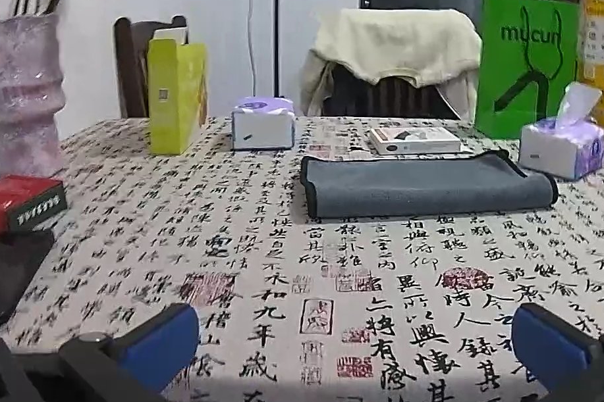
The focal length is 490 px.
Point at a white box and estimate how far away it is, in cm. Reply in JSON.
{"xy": [261, 124], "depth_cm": 75.4}
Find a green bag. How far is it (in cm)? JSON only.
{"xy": [529, 58], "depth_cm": 84.3}
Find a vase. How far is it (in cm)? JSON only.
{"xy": [20, 81], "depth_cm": 55.0}
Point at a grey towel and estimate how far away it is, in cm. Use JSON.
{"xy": [485, 183], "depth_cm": 56.1}
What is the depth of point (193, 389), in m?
0.281
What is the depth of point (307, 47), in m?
2.106
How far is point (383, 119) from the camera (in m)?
1.012
